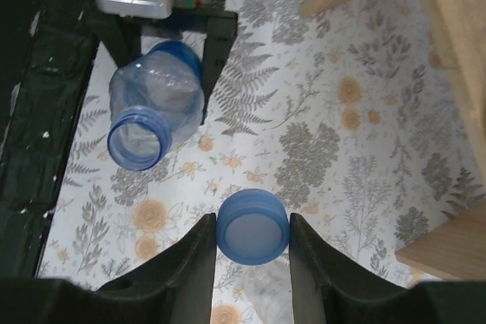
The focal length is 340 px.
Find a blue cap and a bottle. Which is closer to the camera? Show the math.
Blue cap: pixel (252, 224), depth ≈ 13.9 cm
Bottle: pixel (157, 98), depth ≈ 22.3 cm
Compare the depths: 13.9 < 22.3
Answer: blue cap
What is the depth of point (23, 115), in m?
0.396
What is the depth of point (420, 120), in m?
0.524
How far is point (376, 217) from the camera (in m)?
0.510
